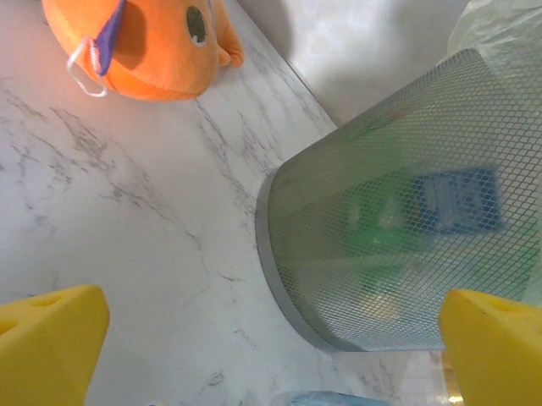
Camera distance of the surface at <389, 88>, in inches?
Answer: I'd estimate 19.7 in.
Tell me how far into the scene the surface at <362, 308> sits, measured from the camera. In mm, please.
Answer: It's about 256 mm away.
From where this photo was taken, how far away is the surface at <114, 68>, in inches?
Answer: It's about 7.3 in away.
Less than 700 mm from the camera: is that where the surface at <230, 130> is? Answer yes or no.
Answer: yes
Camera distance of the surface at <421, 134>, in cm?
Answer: The surface at <421, 134> sits about 21.3 cm away.
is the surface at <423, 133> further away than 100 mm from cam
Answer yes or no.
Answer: yes
